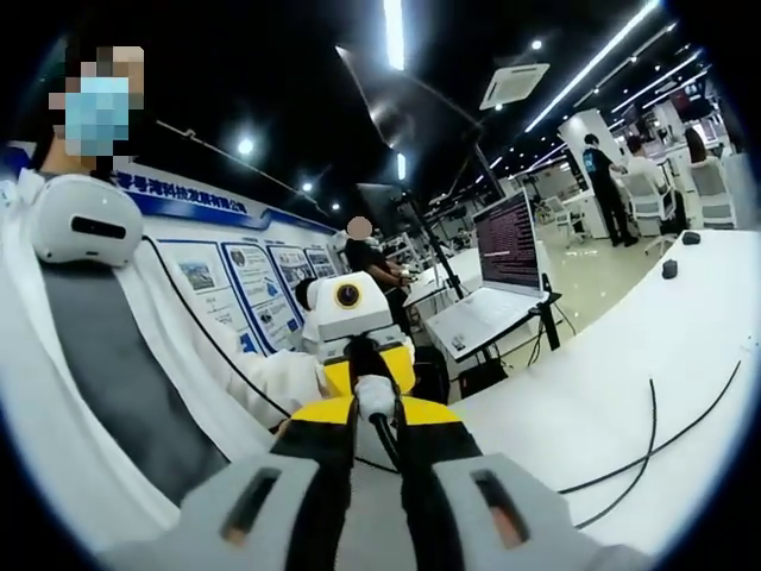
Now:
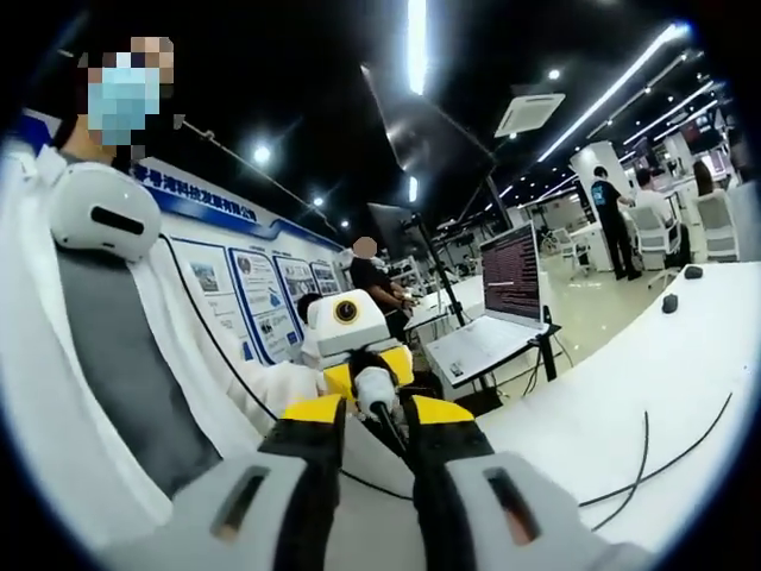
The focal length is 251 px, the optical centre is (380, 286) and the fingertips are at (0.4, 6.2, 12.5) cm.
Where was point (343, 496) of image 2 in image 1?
[353, 497]
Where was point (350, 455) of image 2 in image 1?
[360, 441]
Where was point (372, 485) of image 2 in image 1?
[384, 468]
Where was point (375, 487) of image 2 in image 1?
[386, 469]
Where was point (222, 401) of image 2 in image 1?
[222, 398]
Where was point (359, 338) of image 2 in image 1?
[361, 323]
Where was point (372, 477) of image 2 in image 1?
[384, 461]
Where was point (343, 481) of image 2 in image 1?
[355, 476]
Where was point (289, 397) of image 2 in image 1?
[290, 387]
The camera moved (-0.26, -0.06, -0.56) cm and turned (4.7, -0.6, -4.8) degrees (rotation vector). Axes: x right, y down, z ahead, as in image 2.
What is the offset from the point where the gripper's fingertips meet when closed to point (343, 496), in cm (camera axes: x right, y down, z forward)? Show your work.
In image 1: (353, 497)
Lens distortion: too large to triangulate
Depth by eye ≈ 23.3 cm
Right of the camera ≈ -4.8 cm
Down from the camera ≈ 26.7 cm
From the fingertips = (right, down, depth) − fingertips = (-4.8, 26.7, 23.3) − (0.4, 6.2, 12.5) = (-5.2, 20.5, 10.8) cm
Would the fingertips close on that exact spot? no
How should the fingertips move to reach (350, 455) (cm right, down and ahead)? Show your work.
In image 1: (360, 441)
Lens distortion: too large to triangulate
Depth by eye ≈ 29.8 cm
Right of the camera ≈ -4.3 cm
Down from the camera ≈ 24.1 cm
From the fingertips = (right, down, depth) − fingertips = (-4.3, 24.1, 29.8) − (0.4, 6.2, 12.5) = (-4.7, 17.9, 17.3) cm
Would the fingertips close on that exact spot? no
